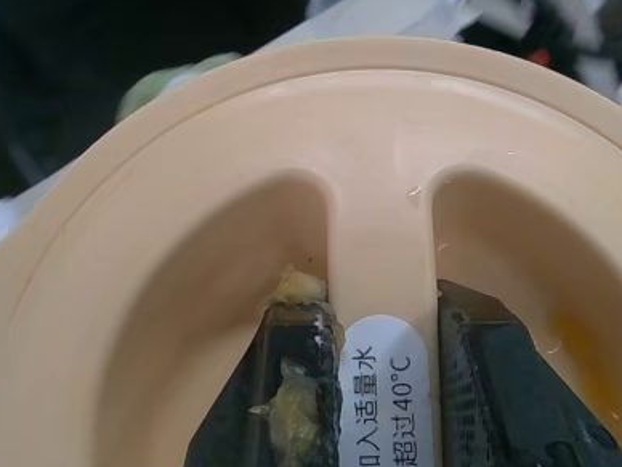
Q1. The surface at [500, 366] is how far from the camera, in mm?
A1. 71 millimetres

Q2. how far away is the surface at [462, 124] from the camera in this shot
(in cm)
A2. 10.5 centimetres

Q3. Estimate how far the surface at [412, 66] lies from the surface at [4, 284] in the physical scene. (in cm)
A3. 7.6 centimetres

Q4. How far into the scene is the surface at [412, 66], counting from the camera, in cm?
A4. 11.1 centimetres

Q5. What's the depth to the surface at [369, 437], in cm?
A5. 7.9 centimetres

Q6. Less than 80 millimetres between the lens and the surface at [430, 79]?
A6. Nope

